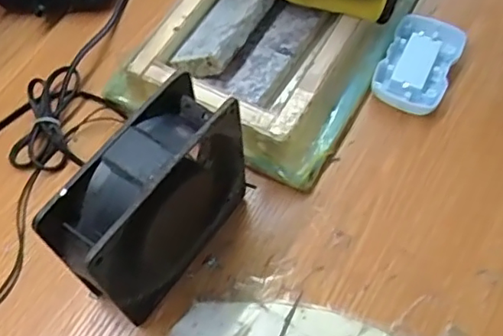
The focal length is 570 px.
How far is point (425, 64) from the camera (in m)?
0.451
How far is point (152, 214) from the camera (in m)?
0.322
